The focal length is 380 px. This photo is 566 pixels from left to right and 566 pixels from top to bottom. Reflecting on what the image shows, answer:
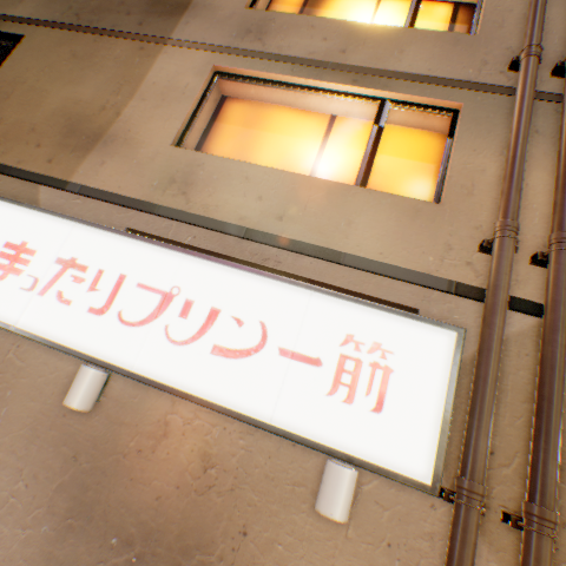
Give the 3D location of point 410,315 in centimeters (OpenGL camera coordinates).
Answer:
(130, -32, -392)

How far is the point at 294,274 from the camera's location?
444 centimetres

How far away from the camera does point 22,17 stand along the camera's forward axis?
664 cm

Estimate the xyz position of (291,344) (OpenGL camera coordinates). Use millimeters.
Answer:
(85, -625, -3923)

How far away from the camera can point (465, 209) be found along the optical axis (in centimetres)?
452

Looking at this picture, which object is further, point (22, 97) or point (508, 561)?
point (22, 97)

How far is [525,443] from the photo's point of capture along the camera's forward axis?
144 inches

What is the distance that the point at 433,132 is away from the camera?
5.63m

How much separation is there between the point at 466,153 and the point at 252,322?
3439 millimetres

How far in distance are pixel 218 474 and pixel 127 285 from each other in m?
2.23

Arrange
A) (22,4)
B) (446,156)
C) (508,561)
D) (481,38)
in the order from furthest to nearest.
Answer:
(22,4) > (481,38) > (446,156) > (508,561)

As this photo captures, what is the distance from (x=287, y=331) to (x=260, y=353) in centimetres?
35

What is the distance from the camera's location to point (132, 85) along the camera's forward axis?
5.75 metres

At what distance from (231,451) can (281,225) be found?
8.43ft

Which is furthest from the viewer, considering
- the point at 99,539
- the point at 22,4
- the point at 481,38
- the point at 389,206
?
the point at 22,4

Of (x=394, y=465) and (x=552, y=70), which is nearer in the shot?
(x=394, y=465)

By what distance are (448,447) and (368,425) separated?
810mm

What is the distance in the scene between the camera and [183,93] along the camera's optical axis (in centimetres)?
559

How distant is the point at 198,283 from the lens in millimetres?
4243

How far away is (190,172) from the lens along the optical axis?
507 cm

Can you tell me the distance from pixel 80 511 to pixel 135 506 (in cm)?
55

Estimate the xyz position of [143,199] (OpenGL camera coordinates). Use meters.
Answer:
(-1.89, 1.13, -4.98)

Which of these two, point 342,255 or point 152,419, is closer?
point 152,419
